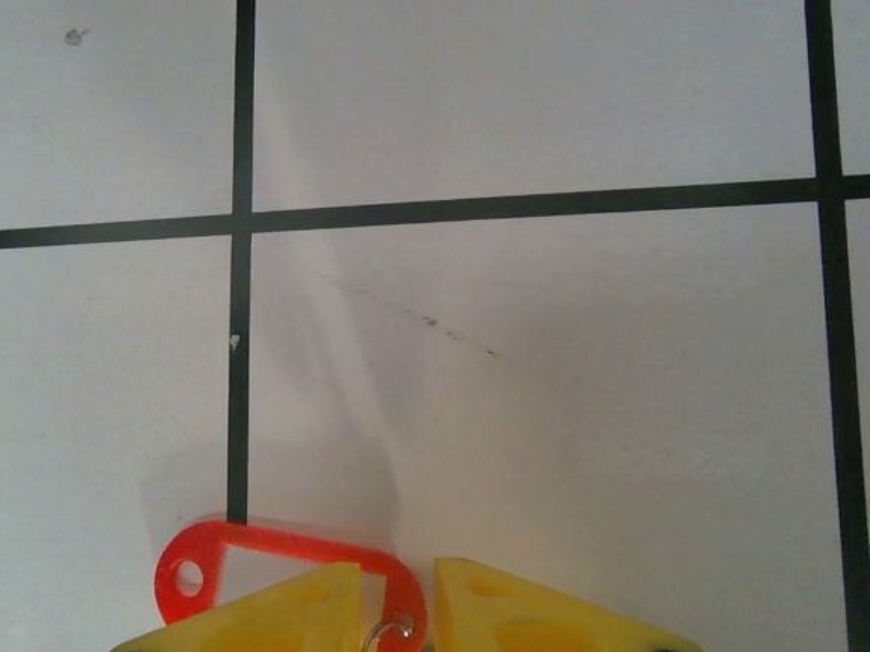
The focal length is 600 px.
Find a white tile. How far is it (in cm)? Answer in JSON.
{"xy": [578, 405], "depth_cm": 9.9}
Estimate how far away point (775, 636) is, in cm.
9.1
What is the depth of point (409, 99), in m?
0.108
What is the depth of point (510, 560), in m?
0.098
